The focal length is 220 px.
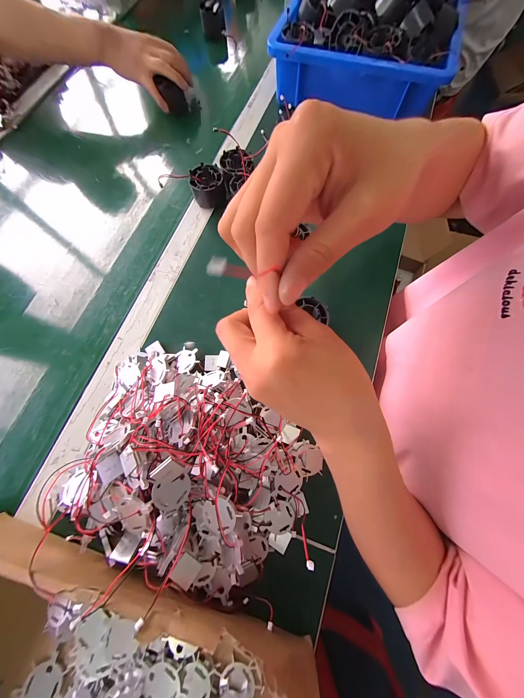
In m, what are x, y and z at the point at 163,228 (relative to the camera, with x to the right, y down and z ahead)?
(-0.156, -0.192, 0.357)

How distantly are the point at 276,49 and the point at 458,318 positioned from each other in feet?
1.62

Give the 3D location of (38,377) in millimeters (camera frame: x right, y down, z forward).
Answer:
(-292, 38, 292)

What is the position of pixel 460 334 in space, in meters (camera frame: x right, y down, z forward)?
(0.171, -0.012, 0.193)

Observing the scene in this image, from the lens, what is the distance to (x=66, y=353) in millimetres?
301

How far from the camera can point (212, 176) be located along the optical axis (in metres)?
0.33

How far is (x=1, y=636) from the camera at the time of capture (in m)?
0.22

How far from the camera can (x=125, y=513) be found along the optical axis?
0.609ft

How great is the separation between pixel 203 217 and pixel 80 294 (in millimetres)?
218

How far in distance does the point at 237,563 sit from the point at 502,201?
39.6 centimetres

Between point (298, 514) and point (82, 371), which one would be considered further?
point (82, 371)

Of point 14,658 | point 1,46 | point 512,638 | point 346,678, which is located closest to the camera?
point 512,638

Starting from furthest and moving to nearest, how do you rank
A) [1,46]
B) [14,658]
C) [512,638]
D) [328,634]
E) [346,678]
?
[328,634], [346,678], [1,46], [14,658], [512,638]

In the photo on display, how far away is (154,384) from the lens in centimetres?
25.5

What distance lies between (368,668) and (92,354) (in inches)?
41.68

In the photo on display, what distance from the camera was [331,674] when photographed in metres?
0.54

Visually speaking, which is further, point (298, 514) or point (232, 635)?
point (298, 514)

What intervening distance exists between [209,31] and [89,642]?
102.1 centimetres

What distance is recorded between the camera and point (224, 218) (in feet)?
0.42

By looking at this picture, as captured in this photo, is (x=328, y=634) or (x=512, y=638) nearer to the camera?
(x=512, y=638)

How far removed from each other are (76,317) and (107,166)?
59.6 cm

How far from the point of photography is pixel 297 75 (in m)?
0.37

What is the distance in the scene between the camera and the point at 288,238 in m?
0.10
